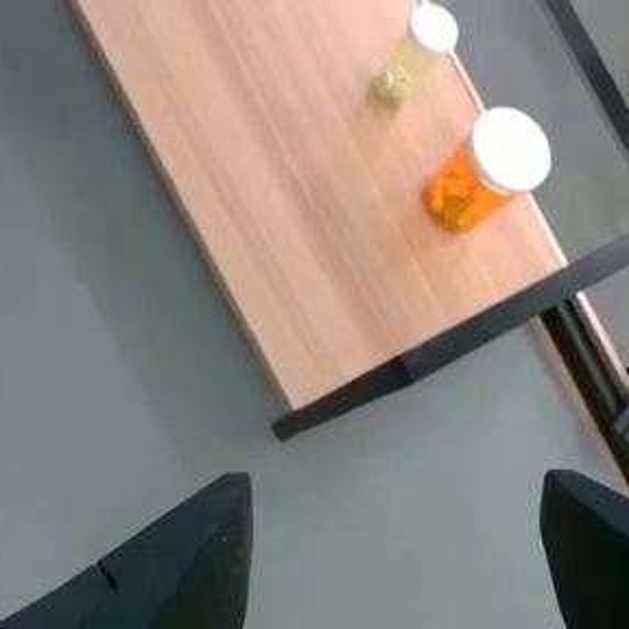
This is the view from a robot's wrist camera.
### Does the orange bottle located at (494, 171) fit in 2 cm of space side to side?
no

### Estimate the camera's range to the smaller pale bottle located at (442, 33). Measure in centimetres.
36.1 cm

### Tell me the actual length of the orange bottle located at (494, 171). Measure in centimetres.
7.3 cm

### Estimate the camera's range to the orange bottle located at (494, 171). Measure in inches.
13.8 in

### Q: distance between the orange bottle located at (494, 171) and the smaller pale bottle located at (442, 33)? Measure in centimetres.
7.8 cm

